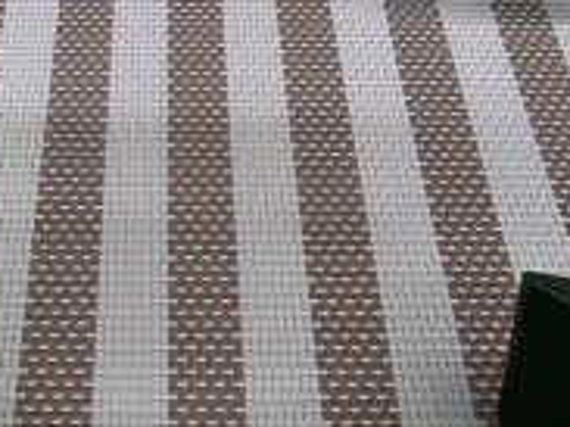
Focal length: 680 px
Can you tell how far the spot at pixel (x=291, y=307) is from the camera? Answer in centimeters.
10.9 cm, roughly.

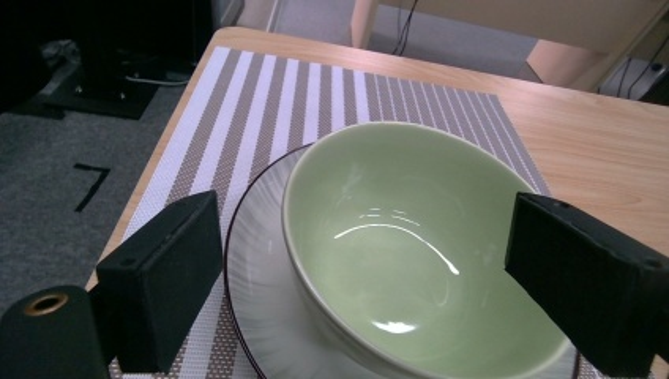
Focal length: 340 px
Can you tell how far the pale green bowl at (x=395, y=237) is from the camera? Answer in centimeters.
20.6 cm, roughly.

